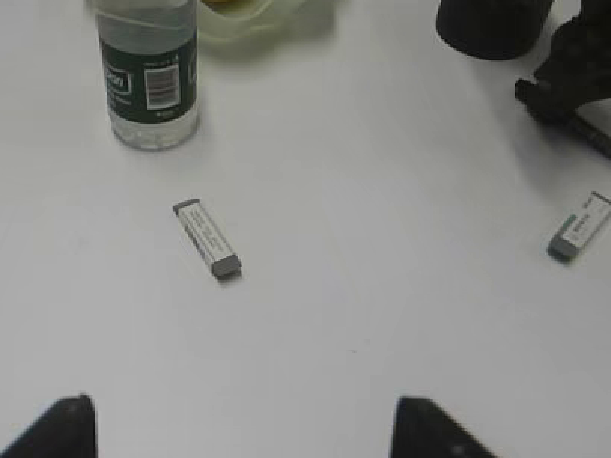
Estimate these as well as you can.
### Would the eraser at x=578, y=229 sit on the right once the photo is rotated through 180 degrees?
No.

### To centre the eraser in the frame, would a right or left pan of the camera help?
Right.

